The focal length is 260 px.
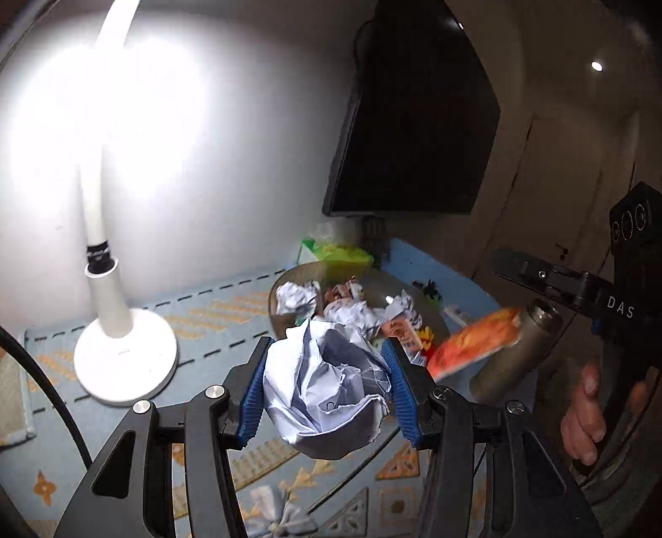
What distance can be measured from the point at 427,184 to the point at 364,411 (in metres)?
0.657

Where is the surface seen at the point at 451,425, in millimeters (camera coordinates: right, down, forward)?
(35, 45, 59)

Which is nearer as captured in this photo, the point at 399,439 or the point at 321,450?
the point at 321,450

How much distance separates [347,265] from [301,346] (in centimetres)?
41.7

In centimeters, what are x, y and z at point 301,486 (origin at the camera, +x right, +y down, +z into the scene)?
(-2.9, 22.2, 19.5)

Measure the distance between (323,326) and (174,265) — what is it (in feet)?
1.243

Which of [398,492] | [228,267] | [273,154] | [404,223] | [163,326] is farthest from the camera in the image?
[404,223]

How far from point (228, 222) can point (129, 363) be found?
287 millimetres

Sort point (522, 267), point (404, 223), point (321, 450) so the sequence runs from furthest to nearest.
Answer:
point (404, 223) > point (522, 267) > point (321, 450)

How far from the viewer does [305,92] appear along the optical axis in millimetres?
384

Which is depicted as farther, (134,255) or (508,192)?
(508,192)

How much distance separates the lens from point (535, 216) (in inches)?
59.87

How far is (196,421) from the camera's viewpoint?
0.191ft

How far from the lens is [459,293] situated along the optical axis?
0.588 meters

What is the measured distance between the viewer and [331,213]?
442 millimetres

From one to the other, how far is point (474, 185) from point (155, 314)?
1.076 metres

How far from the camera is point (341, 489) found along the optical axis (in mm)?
199

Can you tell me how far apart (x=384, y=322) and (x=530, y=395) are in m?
0.384

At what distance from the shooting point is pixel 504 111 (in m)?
1.108

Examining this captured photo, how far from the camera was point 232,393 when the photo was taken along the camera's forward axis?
74mm

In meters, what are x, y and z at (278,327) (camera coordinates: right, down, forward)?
(-0.066, 0.072, 0.311)

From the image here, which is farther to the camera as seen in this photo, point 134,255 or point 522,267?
point 134,255

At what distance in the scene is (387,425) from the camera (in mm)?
287
